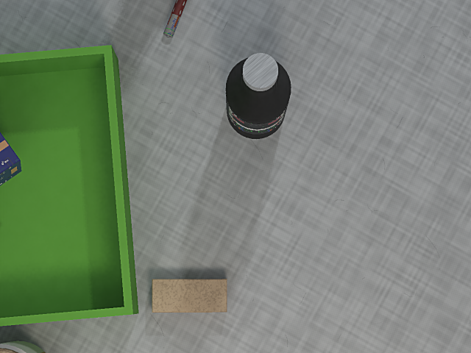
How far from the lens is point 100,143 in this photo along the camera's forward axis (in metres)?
1.322

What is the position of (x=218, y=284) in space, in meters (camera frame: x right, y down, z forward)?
(-0.017, 0.107, 1.290)

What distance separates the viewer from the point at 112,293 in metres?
1.308

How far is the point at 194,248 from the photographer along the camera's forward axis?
51.77 inches

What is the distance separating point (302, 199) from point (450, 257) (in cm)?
16.0

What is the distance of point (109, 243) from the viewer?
131.2cm

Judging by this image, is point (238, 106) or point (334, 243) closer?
point (238, 106)

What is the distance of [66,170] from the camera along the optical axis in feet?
4.328

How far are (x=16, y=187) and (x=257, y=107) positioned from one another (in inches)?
11.57

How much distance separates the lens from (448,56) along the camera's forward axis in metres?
1.334

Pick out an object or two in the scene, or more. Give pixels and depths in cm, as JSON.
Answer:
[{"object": "box", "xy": [189, 296], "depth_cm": 128.9}]

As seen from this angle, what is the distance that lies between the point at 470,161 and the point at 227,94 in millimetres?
288

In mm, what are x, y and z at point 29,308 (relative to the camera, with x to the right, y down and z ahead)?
(-207, 132, 1306)

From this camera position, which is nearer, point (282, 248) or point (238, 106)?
point (238, 106)

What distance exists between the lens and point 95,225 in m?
1.314

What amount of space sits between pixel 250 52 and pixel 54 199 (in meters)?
0.250

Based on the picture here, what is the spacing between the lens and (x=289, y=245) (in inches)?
51.79

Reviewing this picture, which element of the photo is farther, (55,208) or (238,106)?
(55,208)
